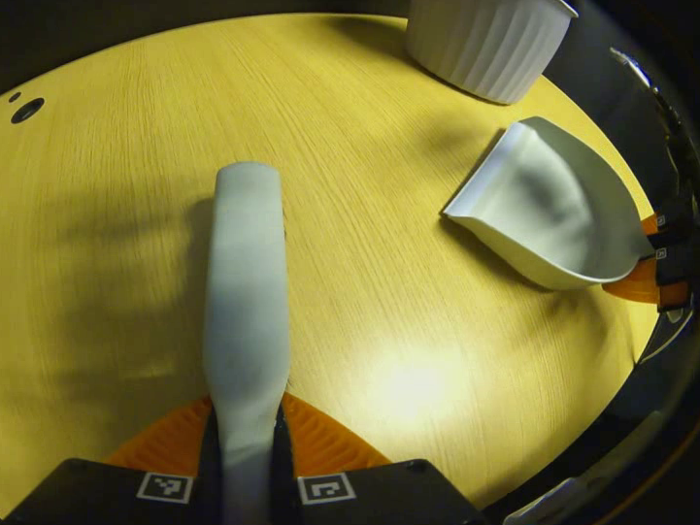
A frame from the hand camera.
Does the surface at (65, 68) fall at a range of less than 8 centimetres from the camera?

no

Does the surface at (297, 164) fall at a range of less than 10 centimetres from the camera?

no

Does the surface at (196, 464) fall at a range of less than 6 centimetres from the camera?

no

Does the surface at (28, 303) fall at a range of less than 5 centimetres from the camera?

no

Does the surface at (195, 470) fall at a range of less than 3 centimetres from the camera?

no

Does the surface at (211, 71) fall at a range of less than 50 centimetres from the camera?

yes

